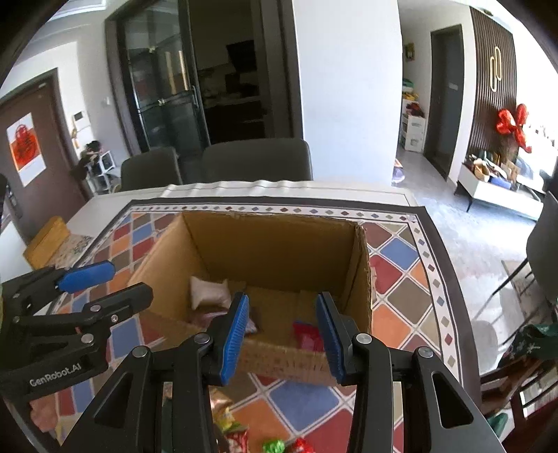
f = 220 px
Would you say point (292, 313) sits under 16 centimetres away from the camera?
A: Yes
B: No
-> B
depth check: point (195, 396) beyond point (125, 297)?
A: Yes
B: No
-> B
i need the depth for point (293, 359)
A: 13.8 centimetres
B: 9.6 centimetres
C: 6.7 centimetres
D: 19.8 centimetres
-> A
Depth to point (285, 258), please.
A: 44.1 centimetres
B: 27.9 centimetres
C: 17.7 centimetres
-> B
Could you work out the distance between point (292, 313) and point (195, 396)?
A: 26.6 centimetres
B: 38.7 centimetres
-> A
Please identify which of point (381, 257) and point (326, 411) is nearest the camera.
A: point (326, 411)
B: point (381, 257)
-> A
